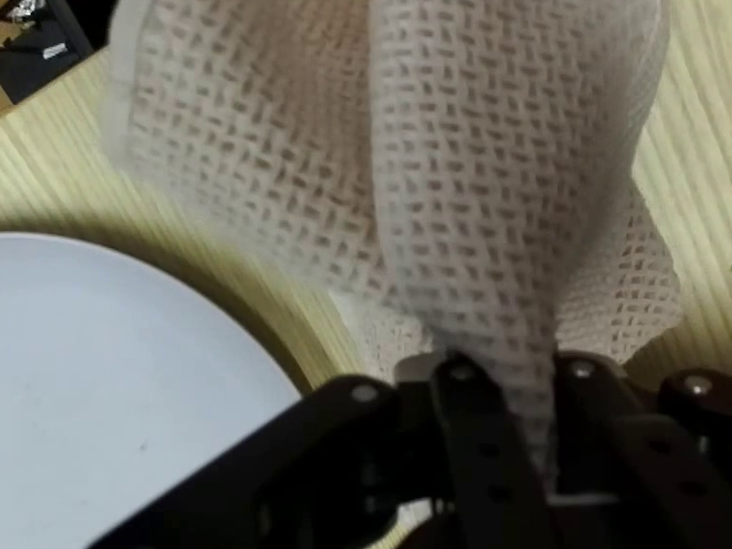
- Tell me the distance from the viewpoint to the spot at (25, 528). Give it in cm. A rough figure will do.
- 35 centimeters
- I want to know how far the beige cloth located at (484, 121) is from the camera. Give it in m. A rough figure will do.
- 0.15 meters
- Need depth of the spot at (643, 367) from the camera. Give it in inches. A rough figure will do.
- 11 inches
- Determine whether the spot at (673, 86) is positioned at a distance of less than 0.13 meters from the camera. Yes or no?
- no
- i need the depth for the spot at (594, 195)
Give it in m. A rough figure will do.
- 0.16 meters
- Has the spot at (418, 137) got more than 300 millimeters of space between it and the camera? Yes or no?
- no
